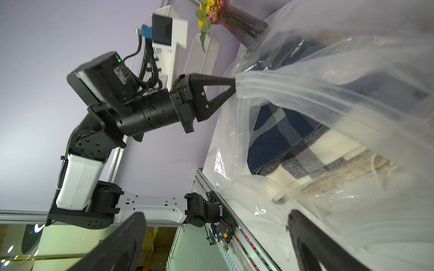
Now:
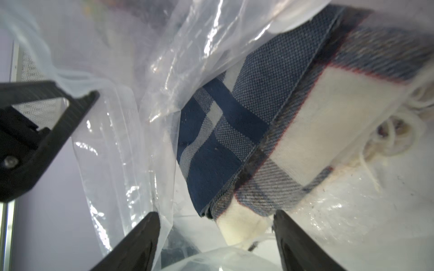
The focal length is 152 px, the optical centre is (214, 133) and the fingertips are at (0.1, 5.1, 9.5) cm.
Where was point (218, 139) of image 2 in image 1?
[279, 129]
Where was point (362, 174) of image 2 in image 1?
[373, 179]
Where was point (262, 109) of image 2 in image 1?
[311, 119]
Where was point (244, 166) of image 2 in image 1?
[291, 149]
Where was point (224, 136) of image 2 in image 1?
[284, 129]
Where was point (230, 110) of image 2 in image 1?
[291, 115]
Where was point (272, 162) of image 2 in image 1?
[310, 150]
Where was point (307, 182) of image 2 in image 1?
[328, 162]
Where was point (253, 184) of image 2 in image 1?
[295, 159]
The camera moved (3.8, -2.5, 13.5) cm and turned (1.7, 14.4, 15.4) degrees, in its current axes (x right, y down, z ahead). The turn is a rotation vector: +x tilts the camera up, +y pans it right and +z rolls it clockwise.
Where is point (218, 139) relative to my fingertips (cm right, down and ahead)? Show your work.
In image 1: (279, 129)
Lens distortion: small
Corrected for the turn = (279, 129) rotated by (-1.7, -14.4, -15.4) degrees = (235, 123)
Shift in x = 235 − 218 = 17 px
Pixels from centre = 235 − 214 = 21 px
Depth = (focal length × move right − pixels from centre × move ahead) ÷ shift = (152 × 3.8 − 21 × 13.5) ÷ 17 = (577.6 − 283.5) ÷ 17 = 294.1 ÷ 17 = 17.3 cm
Right of the camera = (x − centre x) × depth ÷ focal length = (218 − 214) × 17.3 ÷ 152 = 0.5 cm
Down from the camera = (y − centre y) × depth ÷ focal length = (139 − 133) × 17.3 ÷ 152 = 0.7 cm
From the fingertips = (right, down, depth) − fingertips = (0.5, 0.7, 17.3) − (0.1, 5.1, 9.5) = (0.4, -4.4, 7.8) cm
Is that point where the fingertips would close? no
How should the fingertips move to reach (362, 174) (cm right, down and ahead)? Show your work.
In image 1: (373, 179)
Lens distortion: small
Corrected for the turn = (373, 179) rotated by (-1.7, -14.4, -15.4) degrees = (315, 143)
Shift in x = 315 − 362 = -47 px
Pixels from centre = 315 − 214 = 101 px
Depth = (focal length × move right − pixels from centre × move ahead) ÷ shift = (152 × 3.8 − 101 × 13.5) ÷ (-47) = (577.6 − 1363.5) ÷ (-47) = -785.9 ÷ (-47) = 16.7 cm
Right of the camera ≈ 16.3 cm
Down from the camera ≈ 4.2 cm
From the fingertips = (right, down, depth) − fingertips = (16.3, 4.2, 16.7) − (0.1, 5.1, 9.5) = (16.2, -0.9, 7.2) cm
Is that point where the fingertips would close? no
